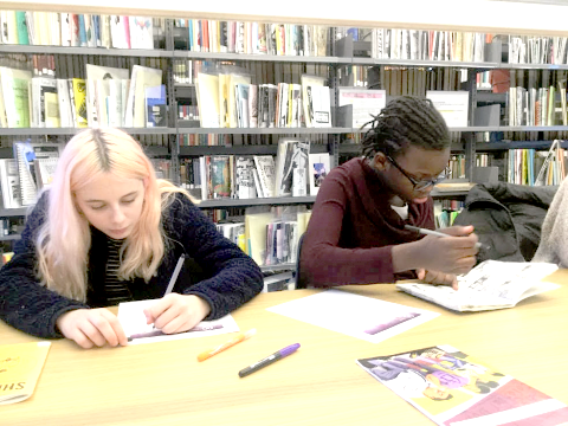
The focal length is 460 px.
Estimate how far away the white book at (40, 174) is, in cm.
241.0
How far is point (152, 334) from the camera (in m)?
0.860
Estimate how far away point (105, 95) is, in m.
2.467
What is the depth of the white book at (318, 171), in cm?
285.0
